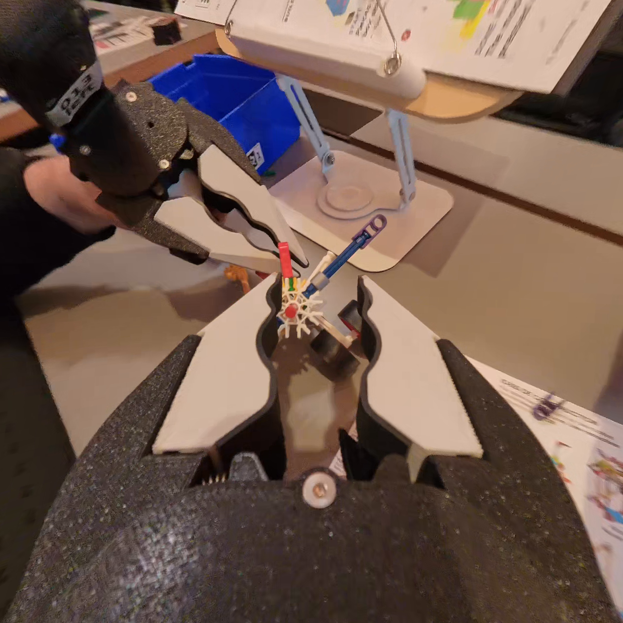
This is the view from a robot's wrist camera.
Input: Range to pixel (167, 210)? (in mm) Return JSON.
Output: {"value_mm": 189}
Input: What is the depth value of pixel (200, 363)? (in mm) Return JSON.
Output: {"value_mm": 84}
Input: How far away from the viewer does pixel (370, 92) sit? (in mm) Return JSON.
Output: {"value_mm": 203}
